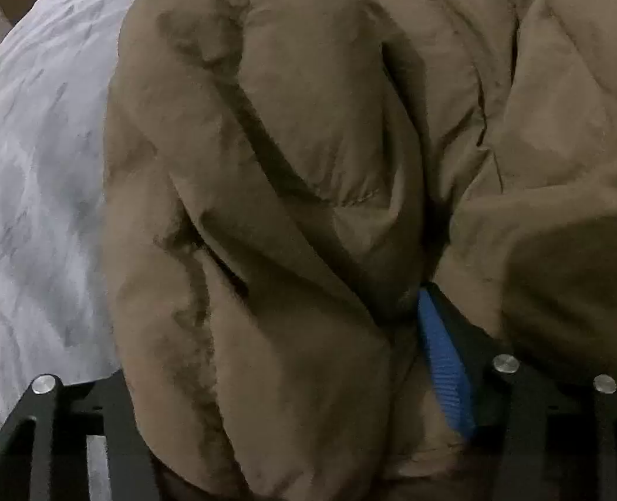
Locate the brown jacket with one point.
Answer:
(440, 135)

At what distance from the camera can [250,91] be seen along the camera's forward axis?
8.8 centimetres

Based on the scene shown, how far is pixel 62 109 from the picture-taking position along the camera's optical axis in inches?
10.68

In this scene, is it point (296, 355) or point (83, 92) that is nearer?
point (296, 355)

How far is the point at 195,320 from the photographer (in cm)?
7.1

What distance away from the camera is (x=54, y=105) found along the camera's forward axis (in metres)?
0.28

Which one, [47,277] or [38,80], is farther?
[38,80]

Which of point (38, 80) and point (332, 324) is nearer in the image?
point (332, 324)

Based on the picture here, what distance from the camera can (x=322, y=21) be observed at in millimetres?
88

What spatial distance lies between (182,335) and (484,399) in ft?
0.20

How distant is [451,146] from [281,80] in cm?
7.1

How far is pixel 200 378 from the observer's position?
67 mm

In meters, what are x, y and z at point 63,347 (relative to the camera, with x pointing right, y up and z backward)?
(-0.140, -0.059, -0.169)

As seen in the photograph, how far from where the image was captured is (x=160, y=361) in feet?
0.21

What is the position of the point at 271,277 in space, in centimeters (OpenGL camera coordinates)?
(-0.8, -0.6, -7.8)

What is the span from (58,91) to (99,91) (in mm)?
89

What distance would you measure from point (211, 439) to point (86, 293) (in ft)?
0.53

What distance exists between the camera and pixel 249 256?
0.251 ft
